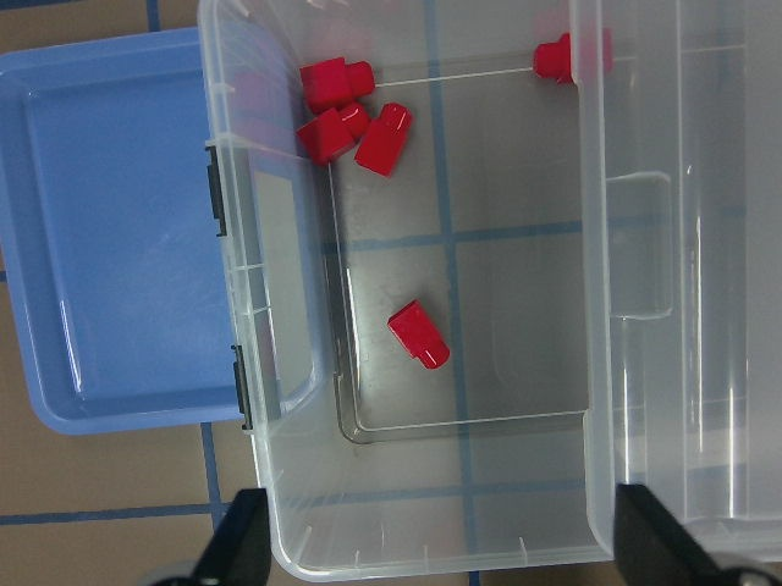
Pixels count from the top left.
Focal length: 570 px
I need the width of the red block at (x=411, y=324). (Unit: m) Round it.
0.03 meters
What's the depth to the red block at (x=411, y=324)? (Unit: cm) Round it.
48 centimeters
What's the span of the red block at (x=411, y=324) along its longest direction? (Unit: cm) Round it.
6 centimeters
